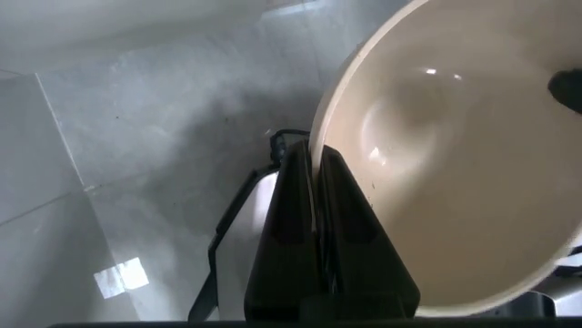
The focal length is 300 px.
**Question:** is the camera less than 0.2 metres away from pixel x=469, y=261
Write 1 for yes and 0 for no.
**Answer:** 1

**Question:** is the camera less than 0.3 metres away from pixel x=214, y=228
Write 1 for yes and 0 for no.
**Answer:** 0

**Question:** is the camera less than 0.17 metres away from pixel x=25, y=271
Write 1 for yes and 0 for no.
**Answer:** 0

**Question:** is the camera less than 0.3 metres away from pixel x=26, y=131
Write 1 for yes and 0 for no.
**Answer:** 0

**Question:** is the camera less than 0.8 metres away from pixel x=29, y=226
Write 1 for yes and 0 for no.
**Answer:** 1

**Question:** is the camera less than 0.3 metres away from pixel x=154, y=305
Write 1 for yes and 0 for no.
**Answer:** 0

